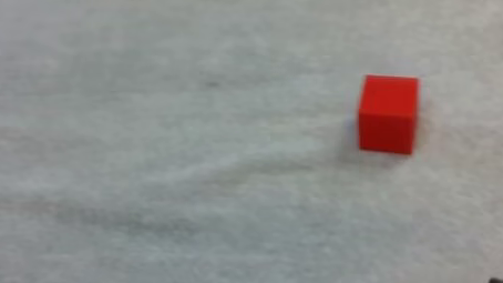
The red cube at (387, 115) less wide than 0.7 in? Format: JSON
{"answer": false}
What distance is the red cube at (387, 115) from the camera at in inches? Format: JSON
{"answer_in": 18.7}
